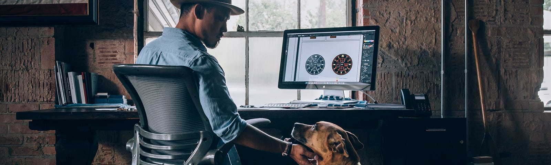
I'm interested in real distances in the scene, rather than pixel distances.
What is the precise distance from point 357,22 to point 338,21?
159 millimetres

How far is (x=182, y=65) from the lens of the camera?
106 centimetres

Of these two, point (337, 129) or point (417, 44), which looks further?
point (417, 44)

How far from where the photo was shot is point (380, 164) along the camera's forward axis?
2.61 metres

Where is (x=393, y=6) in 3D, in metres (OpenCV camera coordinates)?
(0.90, -0.58, 2.58)

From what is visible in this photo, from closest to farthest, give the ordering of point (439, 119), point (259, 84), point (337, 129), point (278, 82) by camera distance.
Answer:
point (337, 129) → point (439, 119) → point (278, 82) → point (259, 84)

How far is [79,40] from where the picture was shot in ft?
8.36

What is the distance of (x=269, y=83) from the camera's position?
110 inches

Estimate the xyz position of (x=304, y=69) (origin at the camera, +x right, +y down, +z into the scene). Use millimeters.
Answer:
(195, -87, 2279)

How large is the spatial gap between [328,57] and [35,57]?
2.07m

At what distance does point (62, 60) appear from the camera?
2.51 meters

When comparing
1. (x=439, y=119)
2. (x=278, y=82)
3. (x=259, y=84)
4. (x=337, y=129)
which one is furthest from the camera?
(x=259, y=84)

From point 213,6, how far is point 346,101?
3.64 feet

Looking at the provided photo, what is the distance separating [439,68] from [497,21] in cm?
55

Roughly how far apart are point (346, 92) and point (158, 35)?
1606 mm

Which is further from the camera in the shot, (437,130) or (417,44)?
(417,44)

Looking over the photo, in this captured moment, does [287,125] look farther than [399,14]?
No

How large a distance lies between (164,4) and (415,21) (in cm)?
201

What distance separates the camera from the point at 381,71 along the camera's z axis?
2566 mm

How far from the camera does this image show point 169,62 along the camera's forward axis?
45.8 inches

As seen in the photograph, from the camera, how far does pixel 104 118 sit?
1.76 m

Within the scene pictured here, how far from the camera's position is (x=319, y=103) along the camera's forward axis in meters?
2.13

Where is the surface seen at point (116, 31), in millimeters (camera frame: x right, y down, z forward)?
(-1194, -386, 2549)
